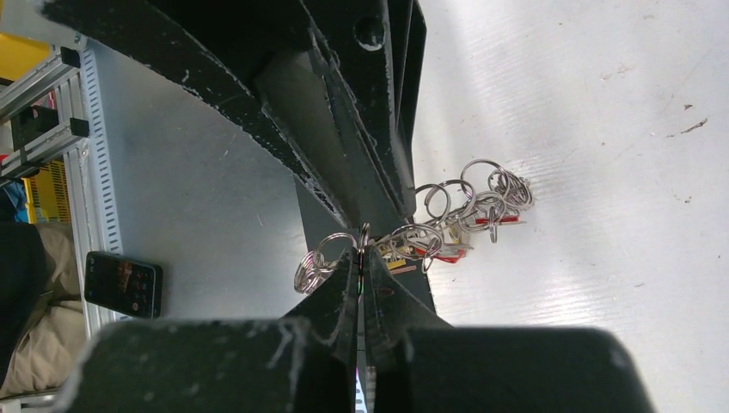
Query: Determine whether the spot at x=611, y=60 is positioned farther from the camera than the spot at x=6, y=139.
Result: no
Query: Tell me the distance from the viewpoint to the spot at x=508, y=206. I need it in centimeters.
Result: roughly 32.7 cm
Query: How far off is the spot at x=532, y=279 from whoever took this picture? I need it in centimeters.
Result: roughly 32.1 cm
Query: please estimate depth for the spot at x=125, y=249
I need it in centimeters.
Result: roughly 55.9 cm
